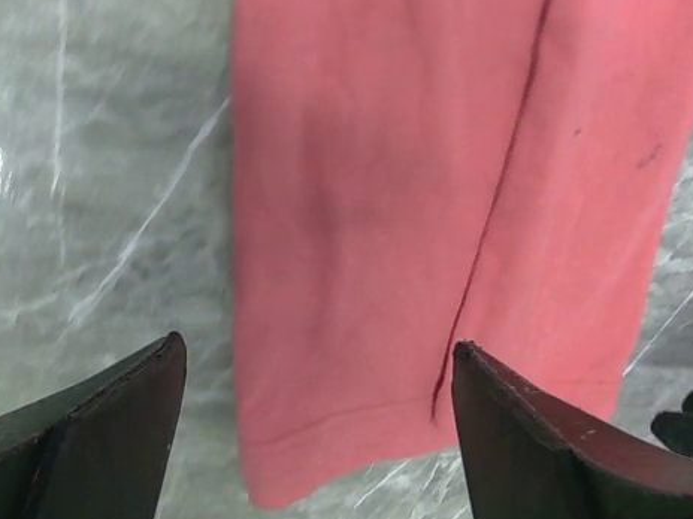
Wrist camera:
depth from camera for pixel (153,21)
Measure in millimetres. Leave out the unit.
Answer:
190
what is distance between pixel (545,249) and pixel (220,337)
Measure in millimetres. Leave out the unit.
Answer:
163
Is the camera more than 140 mm away from pixel (220,337)?
Answer:
yes
What's farther from the viewpoint: pixel (242,152) or pixel (545,249)?
Answer:
pixel (545,249)
distance camera pixel (365,97)
Measure in millimetres. Leave out the unit.
Answer:
227
Please compute the straight-line distance between pixel (242,152) and pixel (477,140). Measure in millimetres. Leave out the unit.
Answer:
102
How far into the scene is pixel (324,263), counting from the camera in millimetres? Leave out the unit.
Answer:
247
